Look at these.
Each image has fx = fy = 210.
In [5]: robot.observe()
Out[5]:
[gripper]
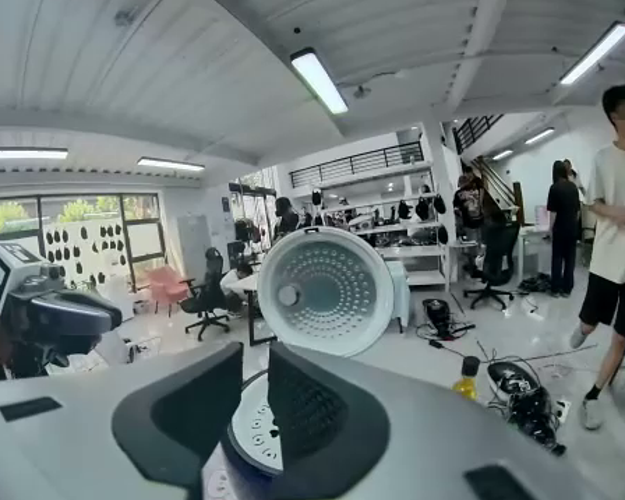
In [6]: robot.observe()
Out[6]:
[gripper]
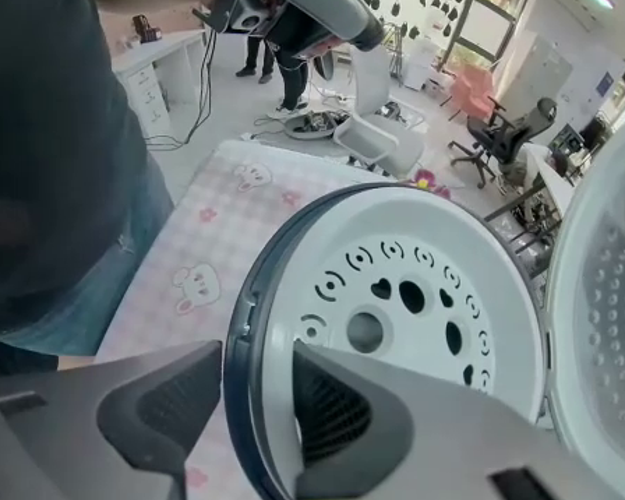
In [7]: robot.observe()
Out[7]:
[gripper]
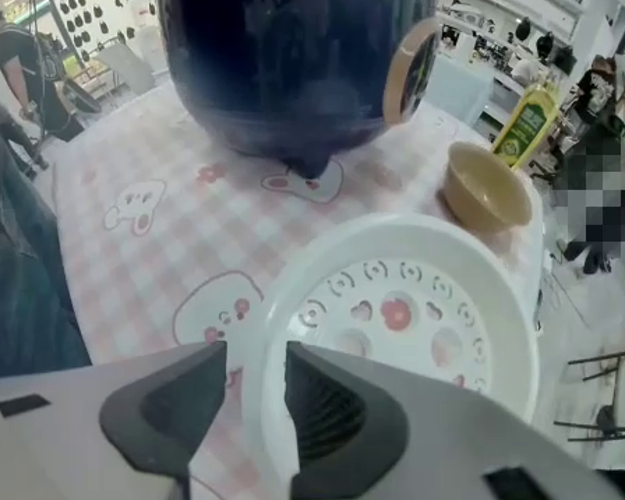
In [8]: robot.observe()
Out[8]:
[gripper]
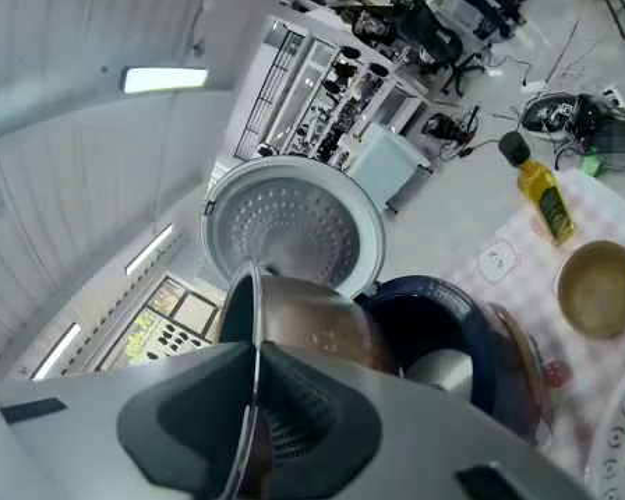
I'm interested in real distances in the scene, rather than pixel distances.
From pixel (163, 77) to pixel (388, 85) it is 2.7 m.
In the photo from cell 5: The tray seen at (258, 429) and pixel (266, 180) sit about 4.6 m from each other.
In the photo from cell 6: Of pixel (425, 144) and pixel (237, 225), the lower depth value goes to pixel (237, 225).
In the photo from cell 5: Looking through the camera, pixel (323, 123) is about 3.1 m away.
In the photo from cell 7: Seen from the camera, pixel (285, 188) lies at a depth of 0.2 m.
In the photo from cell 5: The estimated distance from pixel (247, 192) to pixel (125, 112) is 3.0 m.
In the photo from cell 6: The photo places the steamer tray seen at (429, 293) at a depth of 0.2 m.
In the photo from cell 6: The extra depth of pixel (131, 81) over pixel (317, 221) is 0.8 m.
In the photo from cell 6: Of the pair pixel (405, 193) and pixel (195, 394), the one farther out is pixel (405, 193).
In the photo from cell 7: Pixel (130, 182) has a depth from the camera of 0.2 m.
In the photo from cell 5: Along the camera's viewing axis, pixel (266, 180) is 4.4 m out.
